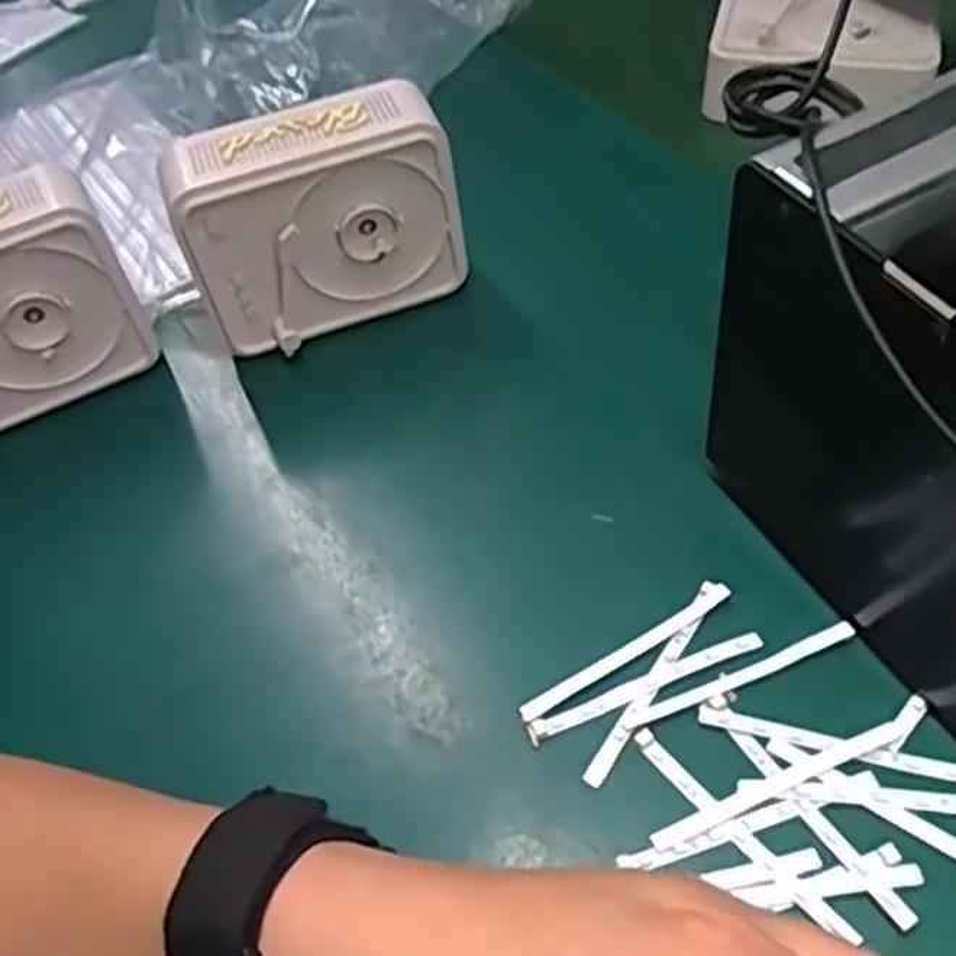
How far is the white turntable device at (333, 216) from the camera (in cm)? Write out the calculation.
Edge pixels: (182, 254), (455, 175)
Actual size ≈ 13.3 cm
Apparent size = √((455 - 182)² + (254 - 175)²) = 284 px
Focal length ≈ 990 px
Distance = focal length · actual size / apparent size = 990 · 13.3 / 284 = 46.4 cm
